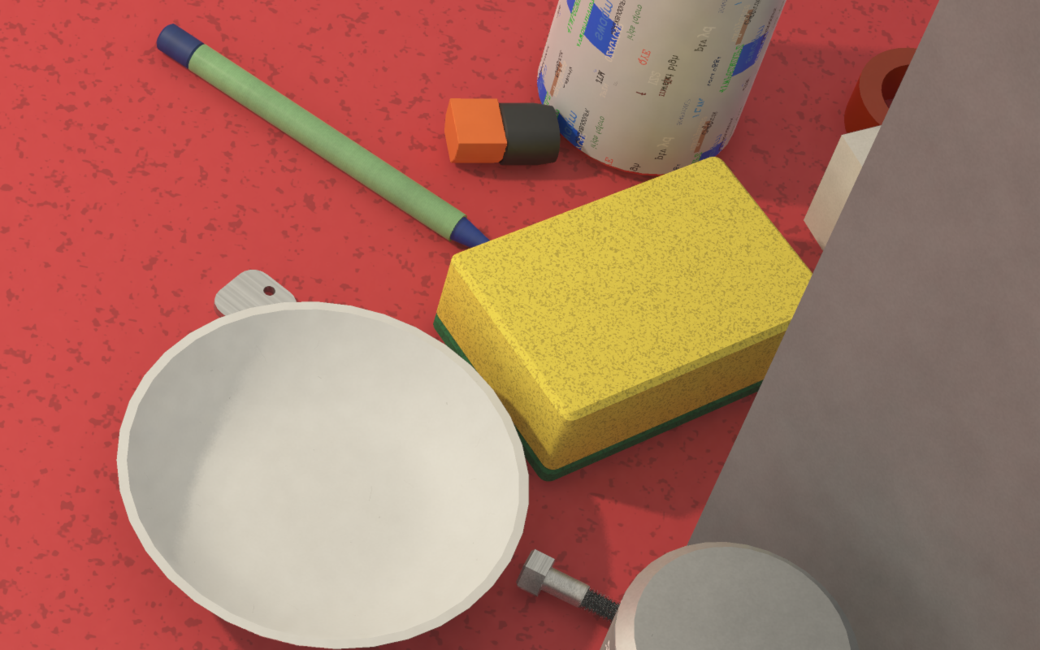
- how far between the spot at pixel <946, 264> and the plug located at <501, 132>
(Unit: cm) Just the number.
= 29.9
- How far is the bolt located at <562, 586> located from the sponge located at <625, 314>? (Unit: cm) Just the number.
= 9.3
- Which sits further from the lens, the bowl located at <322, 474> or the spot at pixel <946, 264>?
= bowl located at <322, 474>
